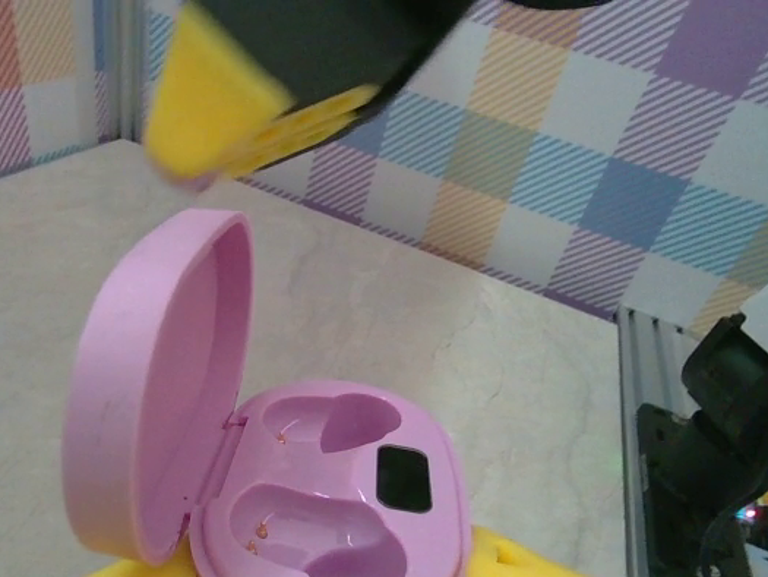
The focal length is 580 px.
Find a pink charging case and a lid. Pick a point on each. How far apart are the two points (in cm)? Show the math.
Pink charging case: at (315, 494), depth ≈ 8.3 cm
Lid: at (187, 358), depth ≈ 9.1 cm
Difference in the image plane ≈ 2.8 cm
Depth difference = 9.1 - 8.3 = 0.8 cm
Total distance = √(difference in the image plane² + depth difference²) = √(2.8² + 0.8²) = 2.9 cm
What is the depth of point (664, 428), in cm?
51.9
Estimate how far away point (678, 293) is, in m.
0.690
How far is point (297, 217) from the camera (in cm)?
72.4
